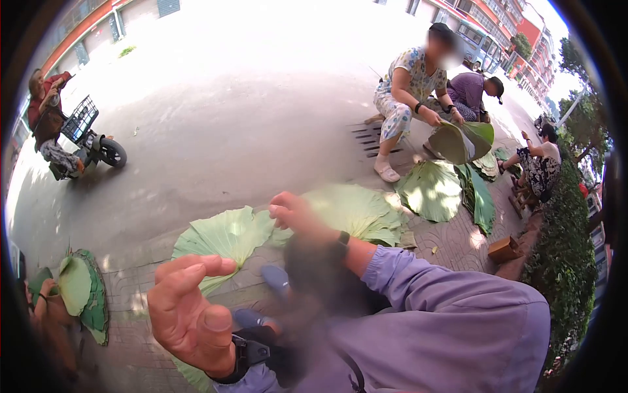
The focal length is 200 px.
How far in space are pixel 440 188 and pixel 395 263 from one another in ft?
3.483

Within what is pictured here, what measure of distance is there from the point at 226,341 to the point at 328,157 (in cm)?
126.1

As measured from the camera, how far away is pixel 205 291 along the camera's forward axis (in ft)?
2.424

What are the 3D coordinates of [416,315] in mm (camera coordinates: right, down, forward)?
(147, 166, 220)

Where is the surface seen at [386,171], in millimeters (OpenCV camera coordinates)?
(454, -160, 1154)

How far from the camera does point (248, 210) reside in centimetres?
99.3

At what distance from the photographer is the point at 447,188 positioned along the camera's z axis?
116.6cm

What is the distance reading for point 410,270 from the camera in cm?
34.1

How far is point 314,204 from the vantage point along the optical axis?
94.7 cm

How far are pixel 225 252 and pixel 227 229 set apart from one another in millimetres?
119

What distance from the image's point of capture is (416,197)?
1.094 metres

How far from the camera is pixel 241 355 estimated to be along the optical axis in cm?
18.8

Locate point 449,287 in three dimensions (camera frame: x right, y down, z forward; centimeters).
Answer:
(20.7, 13.4, 22.7)

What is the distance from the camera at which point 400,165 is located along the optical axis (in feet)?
4.265

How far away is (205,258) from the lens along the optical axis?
0.454 ft

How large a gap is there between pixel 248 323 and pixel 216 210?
623 millimetres
